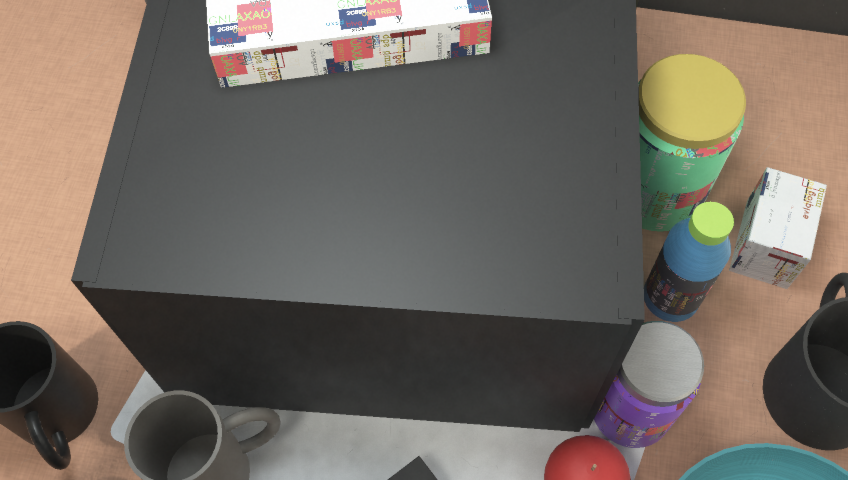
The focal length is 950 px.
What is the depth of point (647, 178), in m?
0.776
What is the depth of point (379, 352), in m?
0.637
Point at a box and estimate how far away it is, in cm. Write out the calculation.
Position in the image: (778, 228)
Opposite edges: (765, 281), (793, 175)
Size in pixels = √((793 - 765)² + (281 - 175)²) = 110 px
Physical size ≈ 9.4 cm
Distance = focal length · physical size / size in pixels = 950 · 9.4 / 110 = 81.2 cm
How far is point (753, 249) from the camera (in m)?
0.786
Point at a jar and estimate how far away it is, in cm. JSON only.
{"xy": [684, 134], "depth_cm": 71.8}
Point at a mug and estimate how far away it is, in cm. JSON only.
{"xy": [190, 439], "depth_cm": 76.3}
